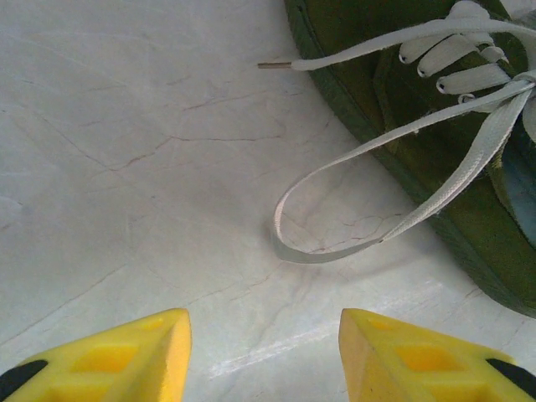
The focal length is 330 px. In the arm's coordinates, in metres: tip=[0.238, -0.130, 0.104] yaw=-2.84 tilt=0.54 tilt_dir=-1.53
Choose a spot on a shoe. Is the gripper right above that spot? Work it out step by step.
Shoe: pixel (441, 71)
Spot straight below the gripper: (239, 278)
Error right in the picture ≈ 0.083 m
Error up in the picture ≈ 0.095 m
Picture right, in the arm's axes = (cos(yaw), sin(yaw)) = (cos(-2.84), sin(-2.84)) = (-0.955, -0.297)
Picture up, in the arm's axes = (-sin(yaw), cos(yaw)) = (0.297, -0.955)
Move = error right · picture right + error up · picture up = 0.083 · (-0.955, -0.297) + 0.095 · (0.297, -0.955) = (-0.051, -0.115) m
New position = tip + move = (0.238, -0.130) + (-0.051, -0.115) = (0.187, -0.245) m
Length of the move = √((-0.051)² + (-0.115)²) = 0.126 m
Lined up (within 0.02 m)? 0.126 ≥ 0.02, so no
